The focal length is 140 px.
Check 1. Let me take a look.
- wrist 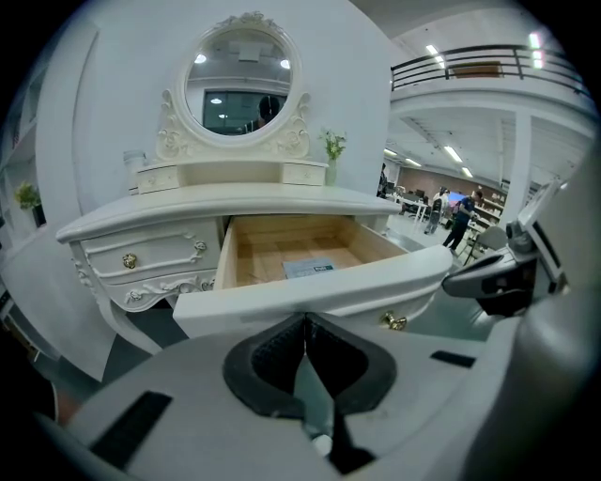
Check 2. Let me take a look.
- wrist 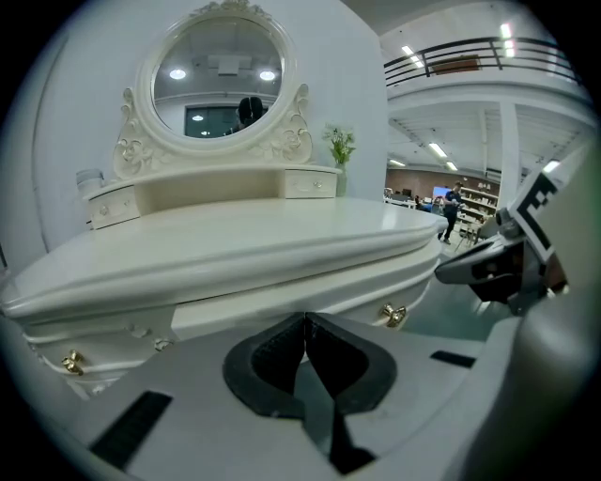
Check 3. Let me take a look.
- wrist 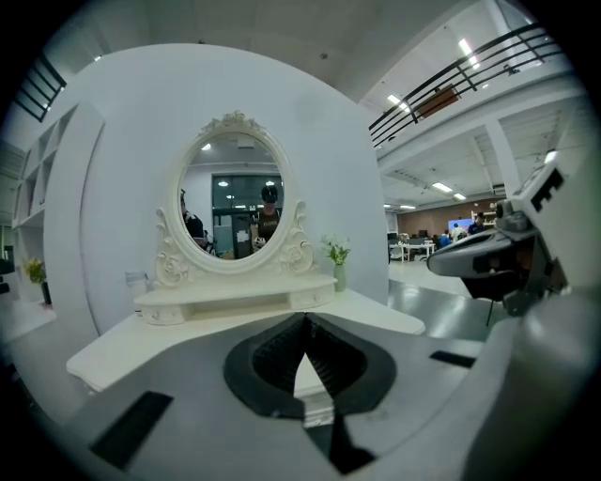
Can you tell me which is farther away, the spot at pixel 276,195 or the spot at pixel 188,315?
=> The spot at pixel 276,195
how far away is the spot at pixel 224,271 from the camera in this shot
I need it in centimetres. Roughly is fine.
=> Approximately 50 cm
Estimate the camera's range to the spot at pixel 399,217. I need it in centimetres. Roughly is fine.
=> Approximately 470 cm
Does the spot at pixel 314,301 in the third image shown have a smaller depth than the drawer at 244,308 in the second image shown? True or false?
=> False
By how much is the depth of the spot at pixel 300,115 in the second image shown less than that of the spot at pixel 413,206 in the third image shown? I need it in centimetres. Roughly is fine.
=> 360 cm
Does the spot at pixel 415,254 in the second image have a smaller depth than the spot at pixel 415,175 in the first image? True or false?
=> True
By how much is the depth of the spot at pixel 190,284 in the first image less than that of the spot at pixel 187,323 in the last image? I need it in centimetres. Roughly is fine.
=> 9 cm
